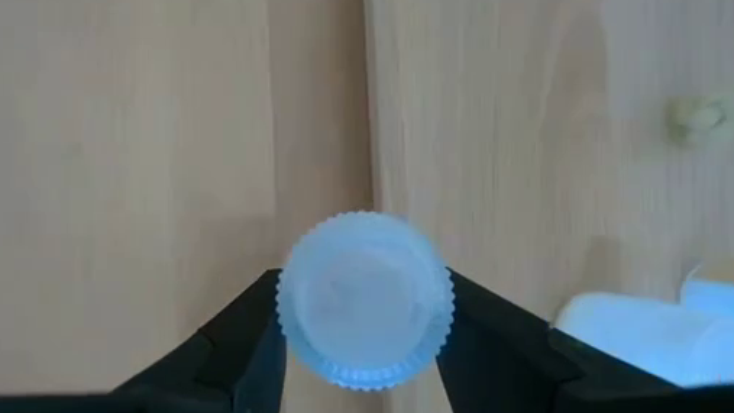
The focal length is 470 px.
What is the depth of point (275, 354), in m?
0.086
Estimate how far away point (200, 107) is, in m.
0.222
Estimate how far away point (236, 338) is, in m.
0.072
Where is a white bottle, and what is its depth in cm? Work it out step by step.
Pixel: (362, 300)
Opposite edges: (315, 226), (413, 374)
Size in the image = √((413 − 315)² + (374 − 226)²) = 178 px
Actual size ≈ 3.2 cm
Distance from the camera = focal length × actual size ÷ size in the image = 470 × 3.2 ÷ 178 = 8.4 cm
